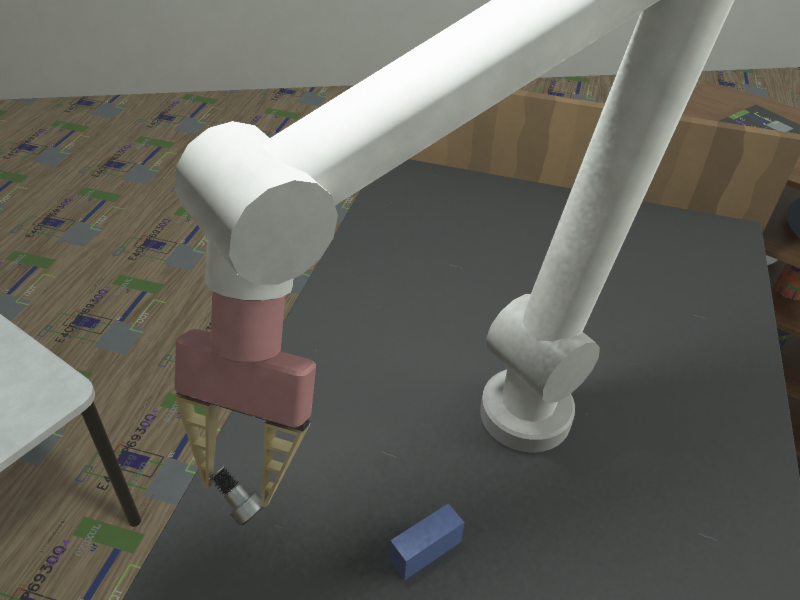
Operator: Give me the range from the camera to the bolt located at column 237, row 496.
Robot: roughly 0.660 m
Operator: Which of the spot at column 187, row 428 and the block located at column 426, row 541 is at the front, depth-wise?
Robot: the spot at column 187, row 428
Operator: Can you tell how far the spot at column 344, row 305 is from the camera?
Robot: roughly 1.112 m
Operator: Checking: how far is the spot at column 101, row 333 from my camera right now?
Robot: roughly 2.076 m
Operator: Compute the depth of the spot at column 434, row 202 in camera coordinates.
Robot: roughly 1.323 m
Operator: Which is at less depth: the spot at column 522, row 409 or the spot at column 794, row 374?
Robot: the spot at column 522, row 409
